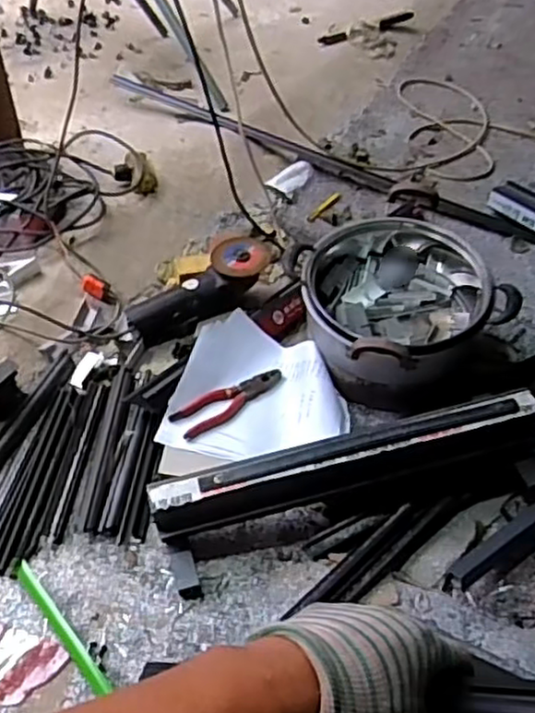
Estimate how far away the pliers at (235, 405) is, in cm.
109.9
